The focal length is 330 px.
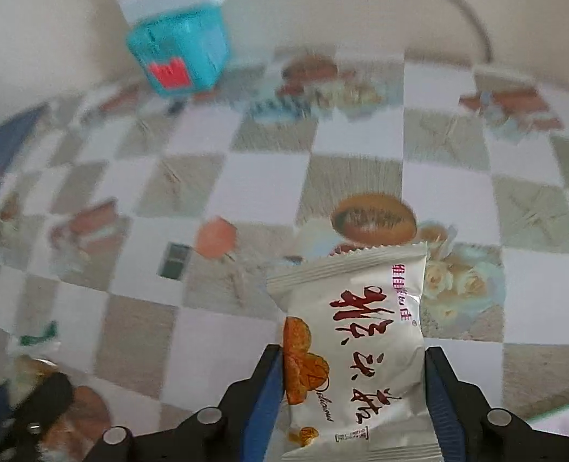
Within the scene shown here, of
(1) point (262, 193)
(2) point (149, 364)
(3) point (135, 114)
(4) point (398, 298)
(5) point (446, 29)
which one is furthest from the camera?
(3) point (135, 114)

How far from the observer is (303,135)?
25.0cm

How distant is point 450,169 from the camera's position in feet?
0.693

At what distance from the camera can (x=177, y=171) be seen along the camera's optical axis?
260mm

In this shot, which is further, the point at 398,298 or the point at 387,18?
the point at 387,18

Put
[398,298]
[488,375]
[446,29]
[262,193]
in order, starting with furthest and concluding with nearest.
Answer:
[446,29] → [262,193] → [488,375] → [398,298]

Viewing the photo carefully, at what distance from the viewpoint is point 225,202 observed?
23.3 centimetres

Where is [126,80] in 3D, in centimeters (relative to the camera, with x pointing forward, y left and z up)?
(36.7, 21.2, 19.5)

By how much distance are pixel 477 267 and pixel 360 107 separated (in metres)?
0.158

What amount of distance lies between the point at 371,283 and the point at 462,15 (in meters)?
0.291

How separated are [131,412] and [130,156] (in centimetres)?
21.7

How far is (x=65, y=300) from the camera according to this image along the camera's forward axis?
22.8 centimetres

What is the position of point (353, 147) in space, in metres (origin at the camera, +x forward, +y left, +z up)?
(0.235, -0.049, 0.062)

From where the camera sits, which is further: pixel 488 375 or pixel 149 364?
pixel 149 364

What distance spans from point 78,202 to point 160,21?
0.588 ft

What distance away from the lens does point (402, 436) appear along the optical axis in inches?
3.21

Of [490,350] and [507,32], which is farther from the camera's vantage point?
[507,32]

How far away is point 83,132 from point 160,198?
0.193 m

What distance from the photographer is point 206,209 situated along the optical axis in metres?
0.234

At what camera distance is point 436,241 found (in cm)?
18.8

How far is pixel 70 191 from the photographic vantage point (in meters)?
0.288

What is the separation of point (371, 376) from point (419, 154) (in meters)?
0.178

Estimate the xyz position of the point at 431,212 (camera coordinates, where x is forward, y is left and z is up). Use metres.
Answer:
(0.198, -0.093, 0.013)
